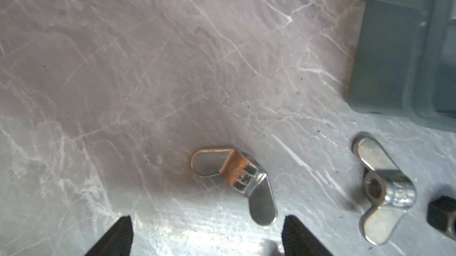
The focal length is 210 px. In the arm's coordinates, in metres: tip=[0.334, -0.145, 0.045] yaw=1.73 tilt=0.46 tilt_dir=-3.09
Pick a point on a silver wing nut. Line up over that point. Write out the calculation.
Silver wing nut: at (236, 182)
Going straight down, the gripper lands at: (203, 199)
Error right in the image: about 0.018 m
Error up in the image: about 0.015 m
Image right, in the arm's axes = (cos(yaw), sin(yaw)) = (cos(1.73), sin(1.73)) = (-0.159, 0.987)
Image up, in the arm's axes = (-sin(yaw), cos(yaw)) = (-0.987, -0.159)
Move = error right * image right + error up * image up = 0.018 * (-0.159, 0.987) + 0.015 * (-0.987, -0.159) = (-0.018, 0.015) m
Goal = tip + move = (0.334, -0.145) + (-0.018, 0.015) = (0.316, -0.130) m
Length of the move = sqrt((-0.018)^2 + 0.015^2) = 0.023 m
Lined up already (within 0.02 m)? 0.023 >= 0.02, so no
